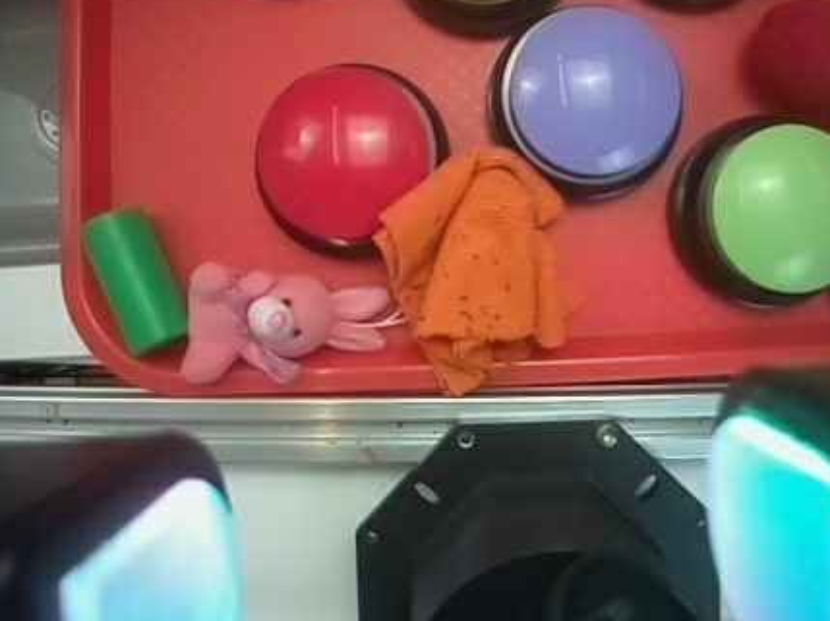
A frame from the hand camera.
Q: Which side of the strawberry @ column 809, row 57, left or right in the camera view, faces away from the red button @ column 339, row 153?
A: Right.
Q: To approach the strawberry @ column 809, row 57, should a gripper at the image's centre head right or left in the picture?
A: Right.
